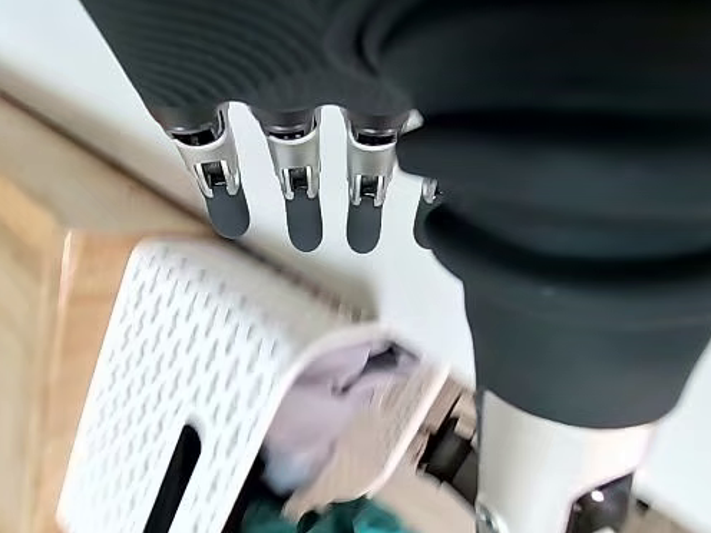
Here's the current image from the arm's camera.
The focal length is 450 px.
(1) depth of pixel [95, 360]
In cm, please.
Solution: From where the picture was taken, pixel [95, 360] is about 30.6 centimetres away.
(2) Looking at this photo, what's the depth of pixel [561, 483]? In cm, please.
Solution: Pixel [561, 483] sits 7.4 centimetres from the camera.
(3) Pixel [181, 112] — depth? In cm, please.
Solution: The distance from the camera to pixel [181, 112] is 10.9 centimetres.
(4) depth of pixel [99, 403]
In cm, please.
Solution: Pixel [99, 403] lies at roughly 30.6 centimetres from the camera.
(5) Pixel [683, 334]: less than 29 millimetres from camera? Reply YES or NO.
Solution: NO
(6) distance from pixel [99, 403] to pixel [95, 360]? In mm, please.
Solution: Going straight from pixel [99, 403] to pixel [95, 360] covers 31 millimetres.
